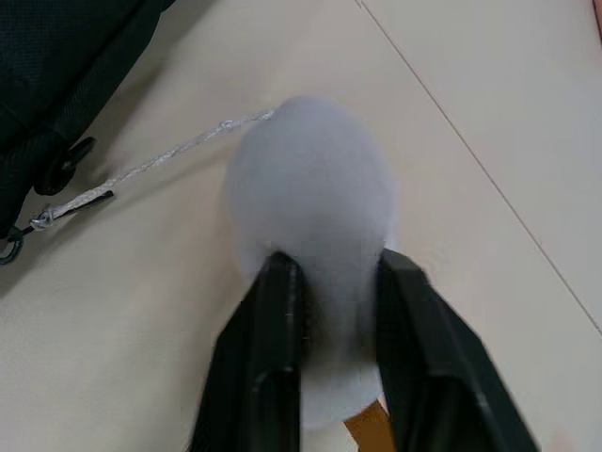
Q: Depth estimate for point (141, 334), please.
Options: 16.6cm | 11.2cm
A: 11.2cm
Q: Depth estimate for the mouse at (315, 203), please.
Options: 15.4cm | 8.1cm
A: 8.1cm
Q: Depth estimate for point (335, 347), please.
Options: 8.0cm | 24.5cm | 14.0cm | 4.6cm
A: 8.0cm
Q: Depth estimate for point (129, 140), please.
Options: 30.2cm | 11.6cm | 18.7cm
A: 11.6cm
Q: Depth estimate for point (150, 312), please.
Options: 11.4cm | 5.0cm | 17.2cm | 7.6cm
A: 11.4cm
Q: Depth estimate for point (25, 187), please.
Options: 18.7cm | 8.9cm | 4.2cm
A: 8.9cm
